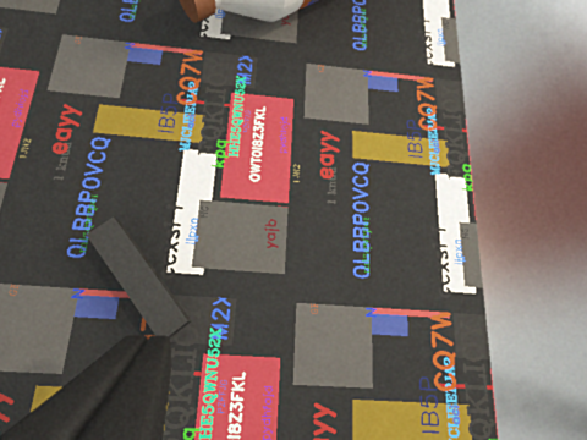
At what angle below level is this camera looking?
approximately 72 degrees

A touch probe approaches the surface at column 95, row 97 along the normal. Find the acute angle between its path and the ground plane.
approximately 90 degrees

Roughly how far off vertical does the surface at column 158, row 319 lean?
approximately 90 degrees

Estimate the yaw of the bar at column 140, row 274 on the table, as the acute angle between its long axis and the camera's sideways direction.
approximately 51 degrees

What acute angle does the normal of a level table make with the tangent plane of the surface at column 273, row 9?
approximately 10 degrees

